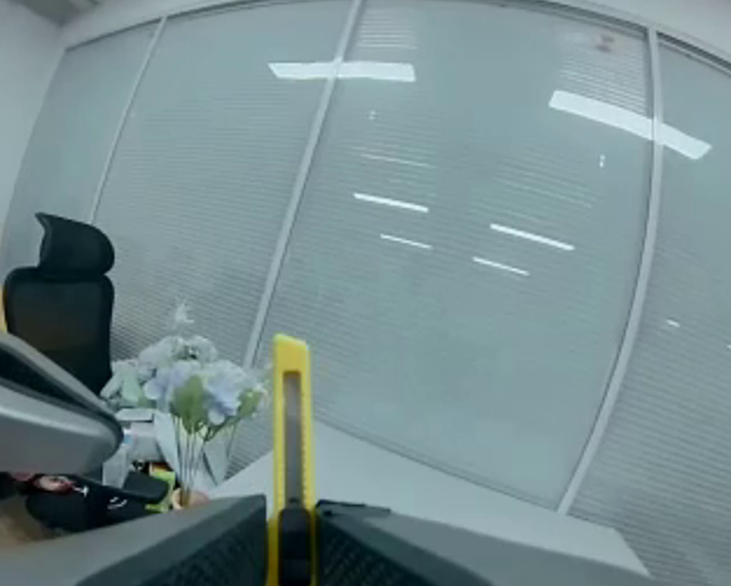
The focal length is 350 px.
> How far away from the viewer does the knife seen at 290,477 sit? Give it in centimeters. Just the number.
10.4
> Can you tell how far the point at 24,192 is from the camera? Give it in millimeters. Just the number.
1618
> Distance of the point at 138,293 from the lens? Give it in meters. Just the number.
1.303
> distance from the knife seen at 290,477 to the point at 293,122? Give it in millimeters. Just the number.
1338
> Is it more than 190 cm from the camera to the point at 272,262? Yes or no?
no
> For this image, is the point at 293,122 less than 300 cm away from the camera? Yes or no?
yes
